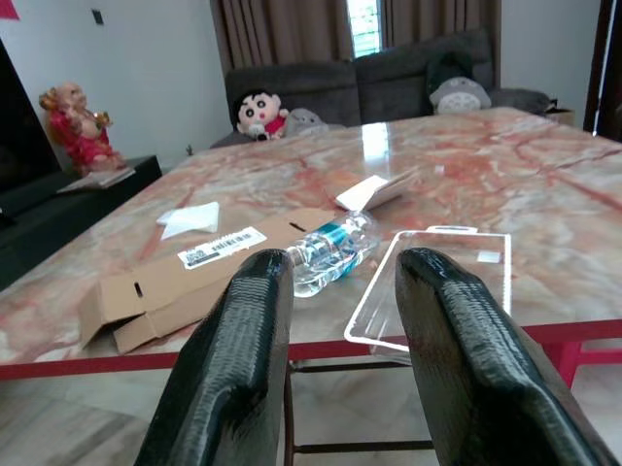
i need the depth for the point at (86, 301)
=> Looks like 0.418 meters.
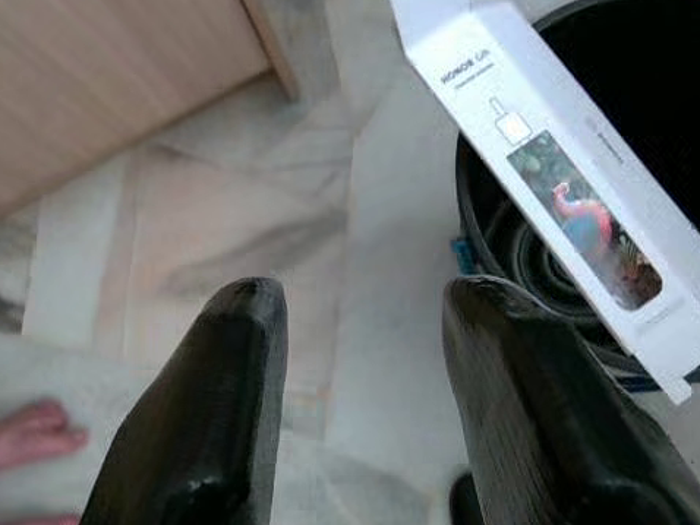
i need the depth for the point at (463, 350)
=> Looks like 0.091 meters.
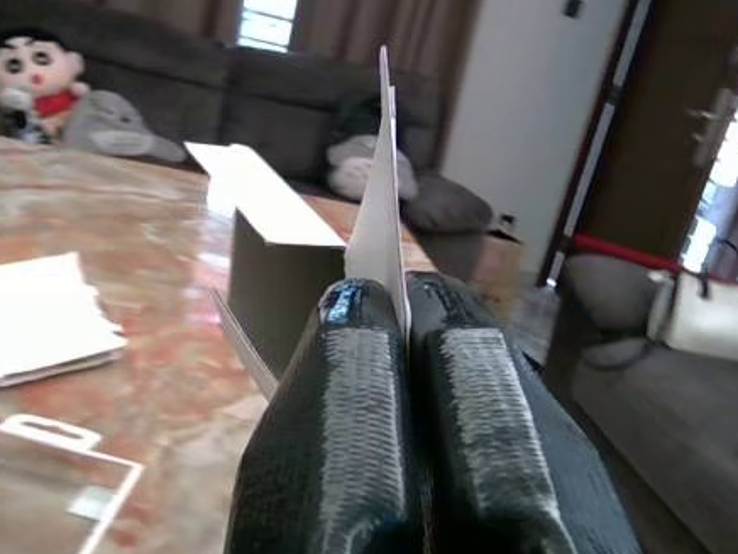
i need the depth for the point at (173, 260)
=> Looks like 0.677 meters.
